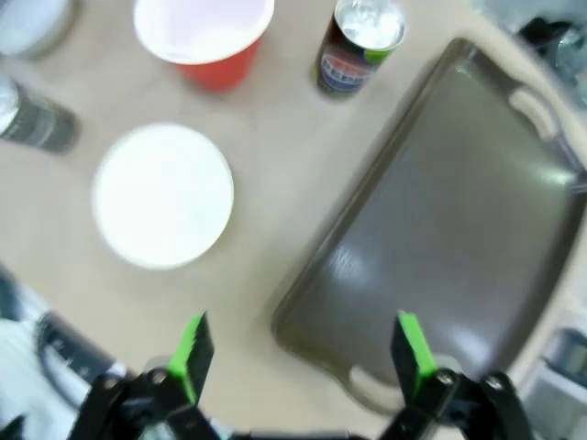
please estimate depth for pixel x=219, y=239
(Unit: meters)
I'd say 0.305 meters.

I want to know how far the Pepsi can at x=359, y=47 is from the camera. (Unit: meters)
Its depth is about 0.193 meters.

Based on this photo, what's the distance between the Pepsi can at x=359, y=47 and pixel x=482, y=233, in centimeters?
It's about 24.2 centimeters.

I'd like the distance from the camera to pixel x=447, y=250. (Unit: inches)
Roughly 12.6 inches from the viewpoint.

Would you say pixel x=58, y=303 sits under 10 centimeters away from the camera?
no

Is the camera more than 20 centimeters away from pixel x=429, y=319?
yes

